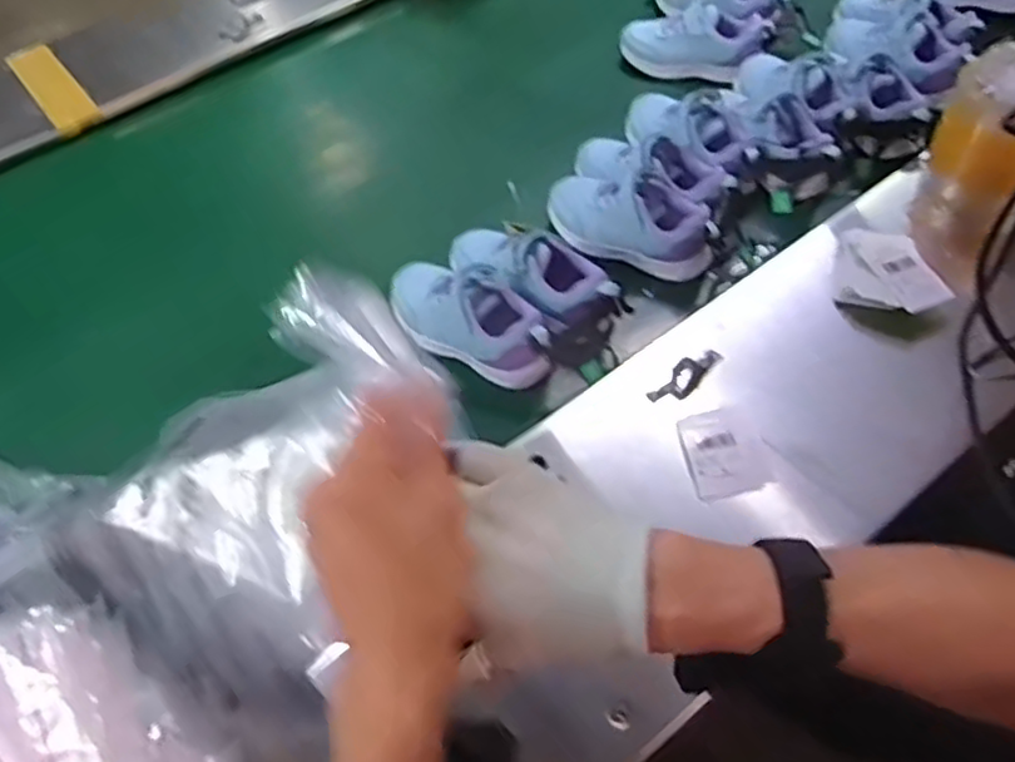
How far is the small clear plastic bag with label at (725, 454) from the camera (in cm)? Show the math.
Edge pixels: (712, 410), (738, 495)
True size across the view ≈ 7.2 cm
Size in the image = √((738 − 712)² + (495 − 410)²) = 89 px
Focal length ≈ 780 px
Depth = focal length × true size ÷ size in the image = 780 × 7.2 ÷ 89 = 63.1 cm
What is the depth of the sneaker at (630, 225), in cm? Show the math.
Edge pixels: (547, 198), (713, 253)
True size across the view ≈ 17.8 cm
Size in the image = √((713 − 547)² + (253 − 198)²) = 175 px
Depth = focal length × true size ÷ size in the image = 780 × 17.8 ÷ 175 = 79.3 cm
